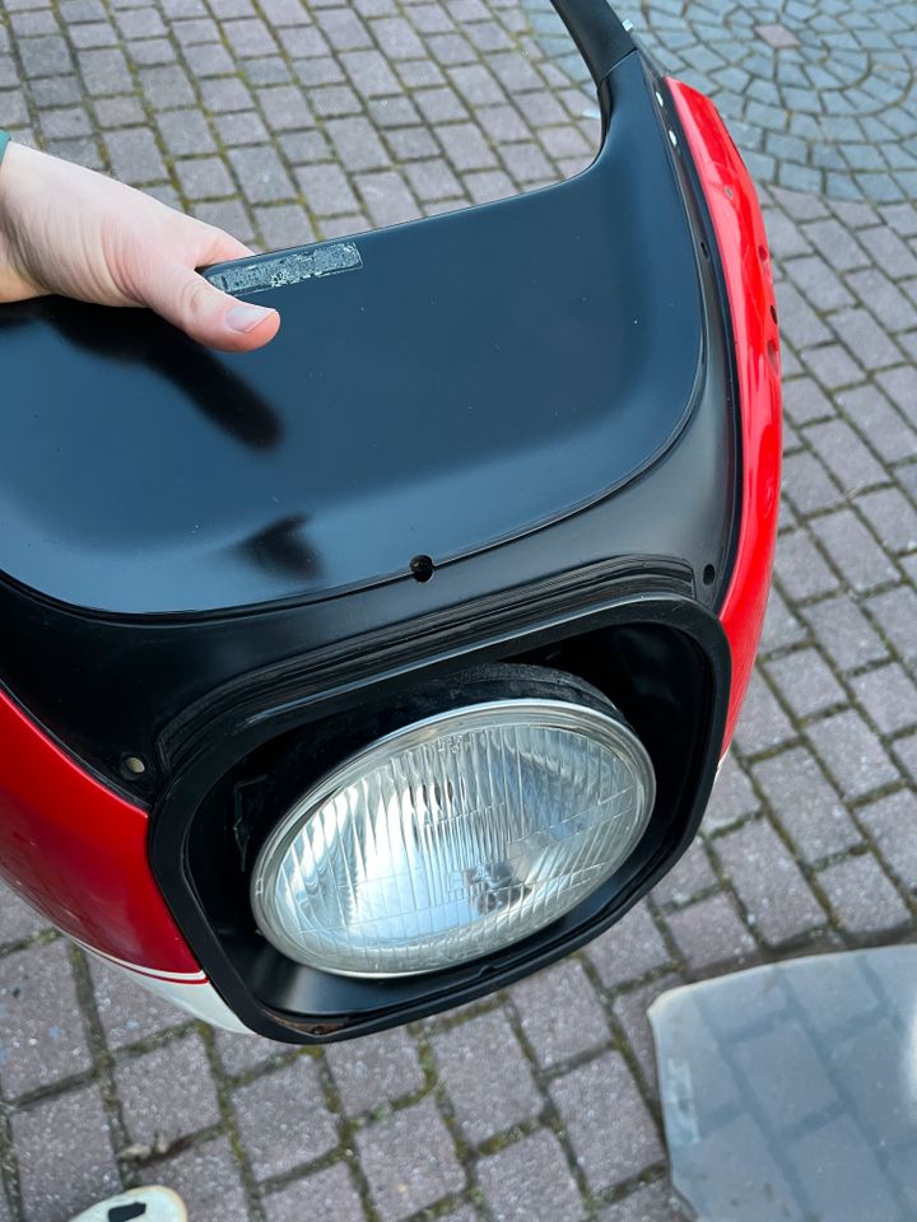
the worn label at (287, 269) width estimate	1.4 cm
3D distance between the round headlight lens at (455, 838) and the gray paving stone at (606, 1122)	51.6 cm
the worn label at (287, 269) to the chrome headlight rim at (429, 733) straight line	23.2 cm
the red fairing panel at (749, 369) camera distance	75.9 cm
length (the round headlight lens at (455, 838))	17.7 cm
